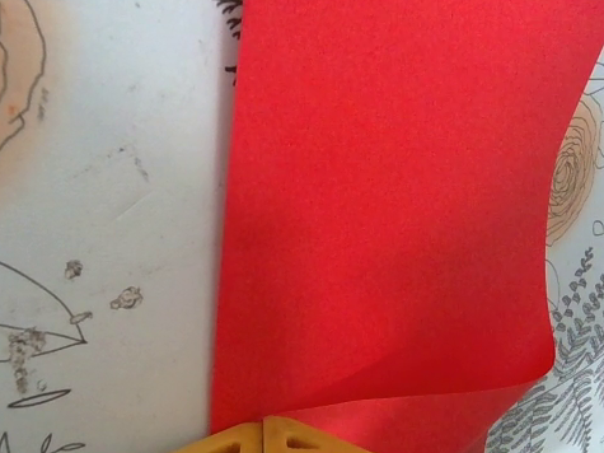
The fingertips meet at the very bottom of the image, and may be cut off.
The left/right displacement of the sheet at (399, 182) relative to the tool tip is 2.5 centimeters to the right.
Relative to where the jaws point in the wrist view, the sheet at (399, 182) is 4.4 centimeters up.
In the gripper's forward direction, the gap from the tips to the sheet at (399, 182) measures 2.2 centimeters.
